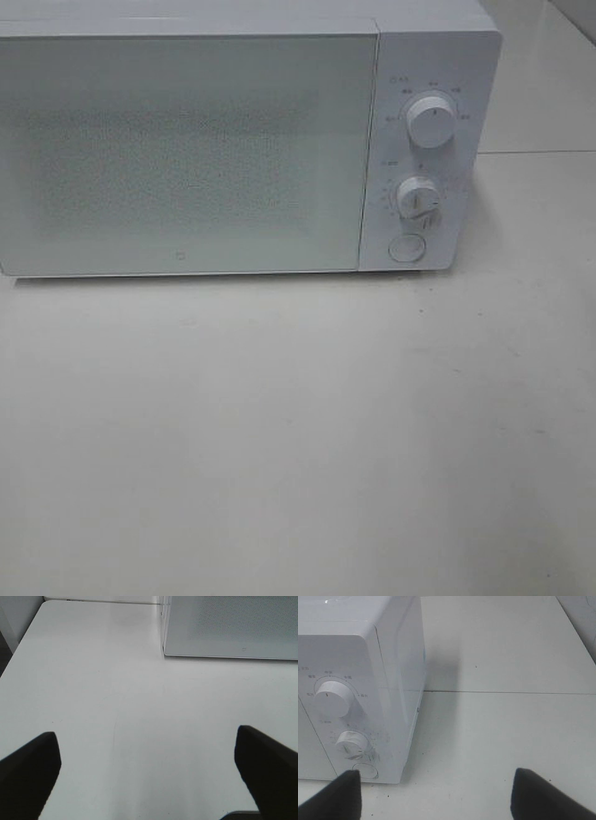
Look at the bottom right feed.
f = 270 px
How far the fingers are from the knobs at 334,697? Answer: 19.9 centimeters
